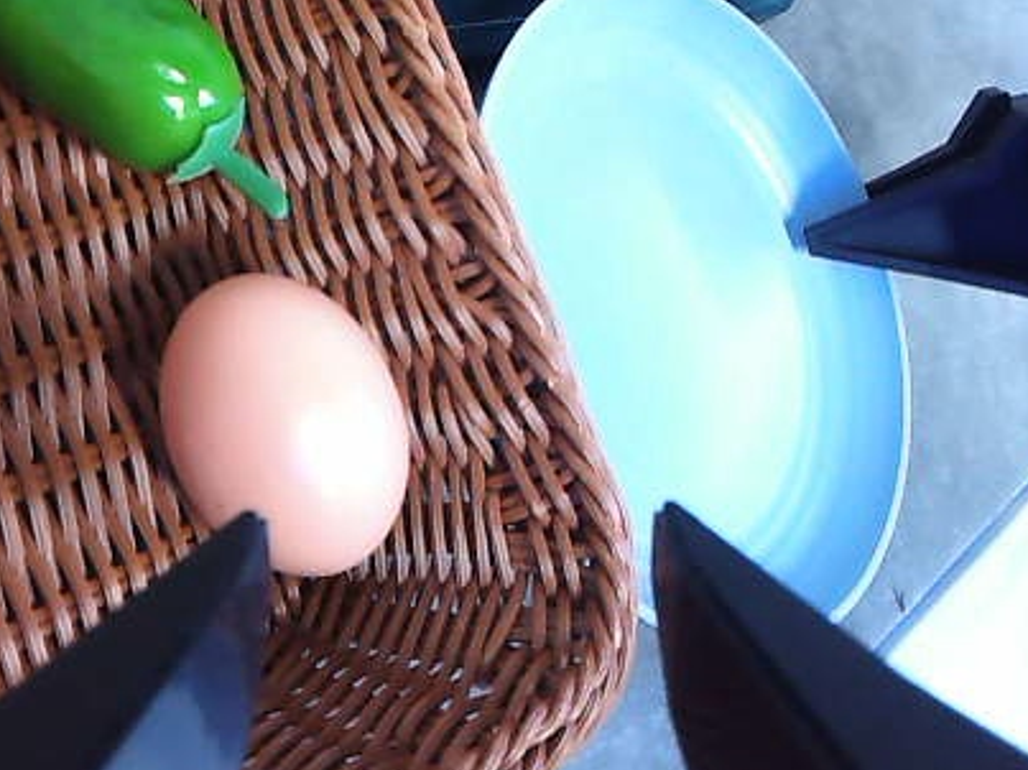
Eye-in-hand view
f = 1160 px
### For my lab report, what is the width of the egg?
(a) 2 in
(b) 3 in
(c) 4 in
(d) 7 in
(a)

